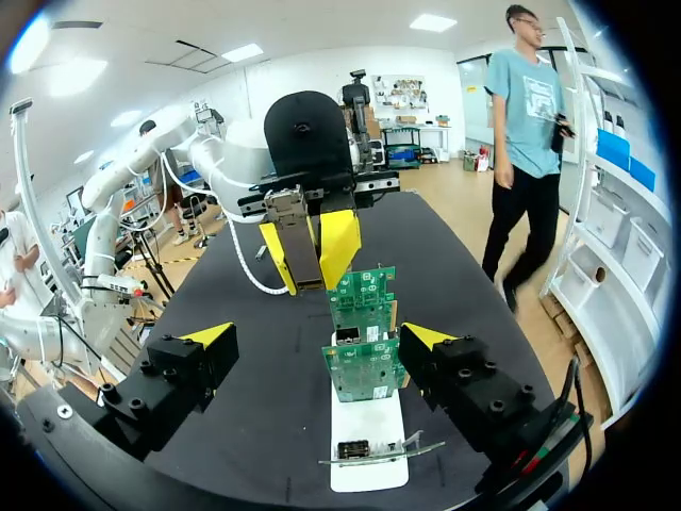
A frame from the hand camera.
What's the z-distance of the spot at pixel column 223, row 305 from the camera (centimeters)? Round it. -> 40
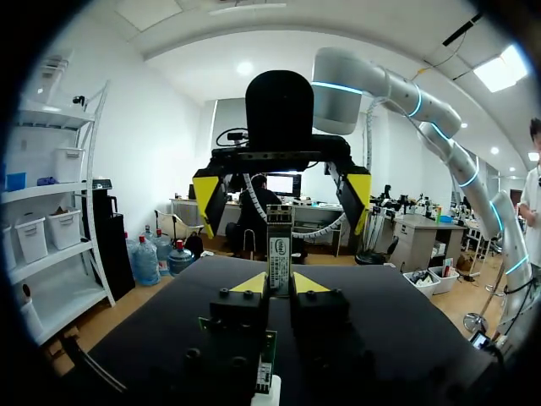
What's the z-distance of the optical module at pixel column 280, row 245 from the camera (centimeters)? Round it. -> 11
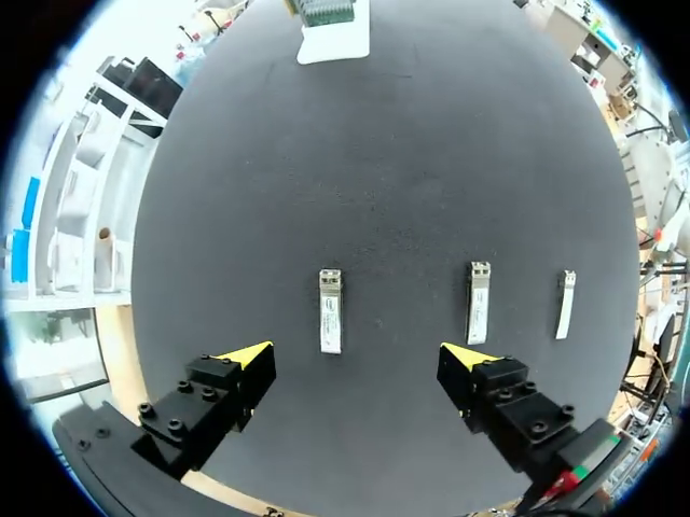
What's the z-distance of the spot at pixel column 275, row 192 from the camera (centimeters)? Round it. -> 16
